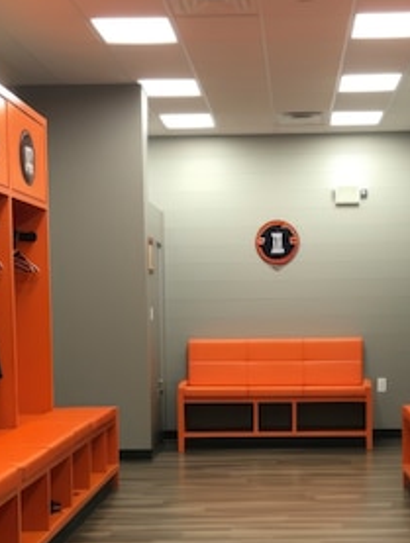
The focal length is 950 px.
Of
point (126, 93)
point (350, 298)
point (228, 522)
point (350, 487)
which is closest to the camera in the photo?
point (228, 522)

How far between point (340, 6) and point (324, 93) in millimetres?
2202

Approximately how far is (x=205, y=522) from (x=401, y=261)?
4647mm

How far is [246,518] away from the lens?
5541 mm

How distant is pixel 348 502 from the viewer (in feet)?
19.5

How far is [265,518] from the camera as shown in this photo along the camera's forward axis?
5525 mm

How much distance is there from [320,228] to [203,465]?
297 centimetres

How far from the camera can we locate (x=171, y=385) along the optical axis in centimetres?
945

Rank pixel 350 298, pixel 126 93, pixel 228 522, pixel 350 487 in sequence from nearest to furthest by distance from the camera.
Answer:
pixel 228 522
pixel 350 487
pixel 126 93
pixel 350 298

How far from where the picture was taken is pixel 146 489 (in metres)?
6.57

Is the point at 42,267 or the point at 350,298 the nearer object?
the point at 42,267

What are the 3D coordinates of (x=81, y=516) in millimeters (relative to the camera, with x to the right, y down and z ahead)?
(-718, 1420, 5426)

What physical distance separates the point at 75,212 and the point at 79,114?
0.77 metres

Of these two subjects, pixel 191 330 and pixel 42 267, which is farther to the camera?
pixel 191 330

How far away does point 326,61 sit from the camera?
692cm

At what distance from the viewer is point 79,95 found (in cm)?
780

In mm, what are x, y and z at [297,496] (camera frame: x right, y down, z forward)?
(610, 1490, 6182)

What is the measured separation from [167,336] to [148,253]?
1.72 metres

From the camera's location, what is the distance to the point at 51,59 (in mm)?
7003

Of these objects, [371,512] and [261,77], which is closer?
[371,512]

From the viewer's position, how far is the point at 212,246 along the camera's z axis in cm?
950

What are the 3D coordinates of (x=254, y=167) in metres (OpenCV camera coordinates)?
(0.48, -1.01, 9.57)

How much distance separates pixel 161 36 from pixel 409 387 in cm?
457
